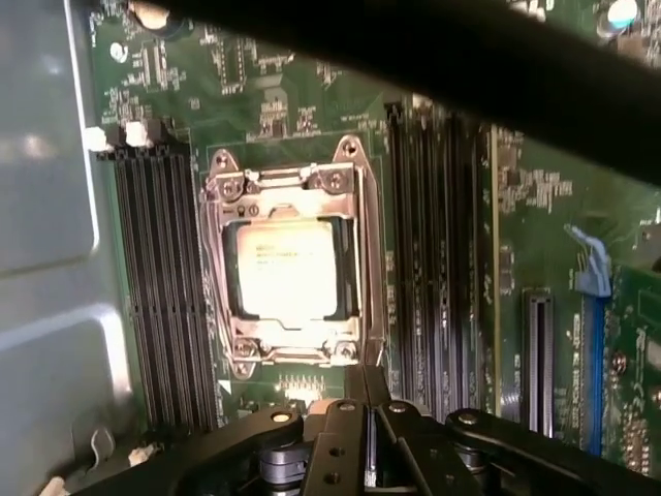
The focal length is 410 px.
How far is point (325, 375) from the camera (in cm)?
17.6
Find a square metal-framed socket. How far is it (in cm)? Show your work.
Position in the image: (292, 233)
Endpoints: (284, 167), (306, 363)
Apparent size = √((306 - 284)² + (363 - 167)²) = 197 px
Real size ≈ 8.3 cm
Depth = focal length × real size / apparent size = 410 × 8.3 / 197 = 17.3 cm
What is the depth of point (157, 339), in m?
0.193
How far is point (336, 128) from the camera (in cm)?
16.1
